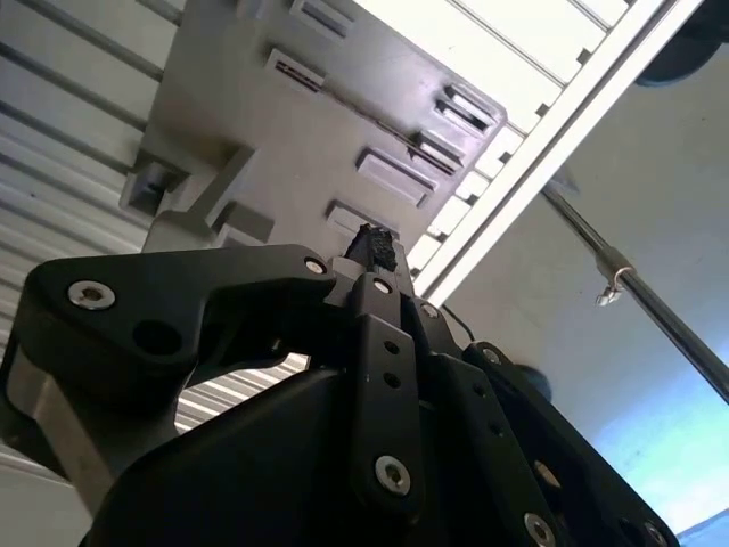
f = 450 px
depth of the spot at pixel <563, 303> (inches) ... 55
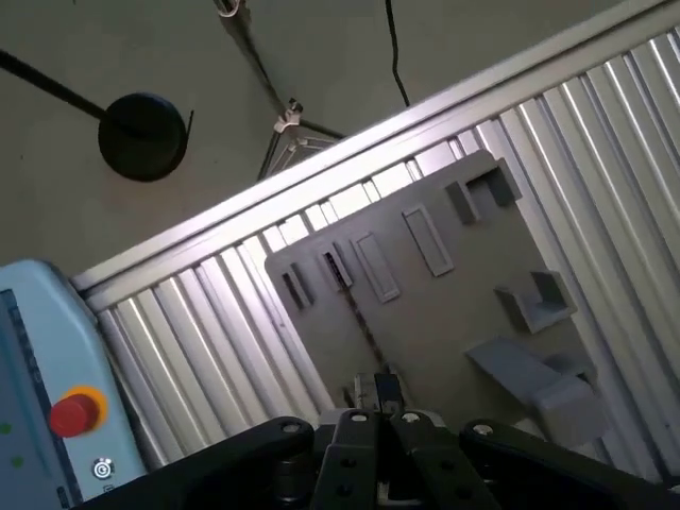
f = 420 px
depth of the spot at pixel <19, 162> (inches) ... 46
